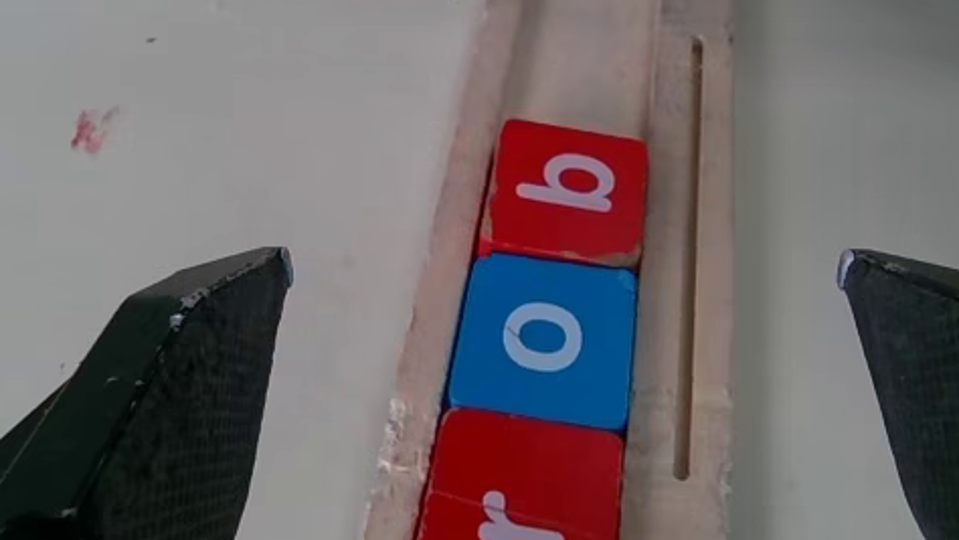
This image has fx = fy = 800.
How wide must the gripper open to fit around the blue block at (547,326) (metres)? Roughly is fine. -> 0.03 metres
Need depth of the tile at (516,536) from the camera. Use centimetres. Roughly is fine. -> 12 centimetres
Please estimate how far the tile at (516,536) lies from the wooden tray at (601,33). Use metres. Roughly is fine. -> 0.12 metres
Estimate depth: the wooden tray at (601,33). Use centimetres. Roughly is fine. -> 19 centimetres
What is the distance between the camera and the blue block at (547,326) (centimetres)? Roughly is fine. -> 14 centimetres
